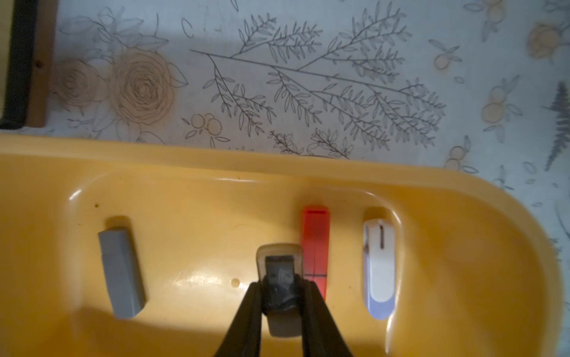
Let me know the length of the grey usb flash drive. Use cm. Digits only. 6.2
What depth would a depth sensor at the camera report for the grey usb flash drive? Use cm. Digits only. 12.7
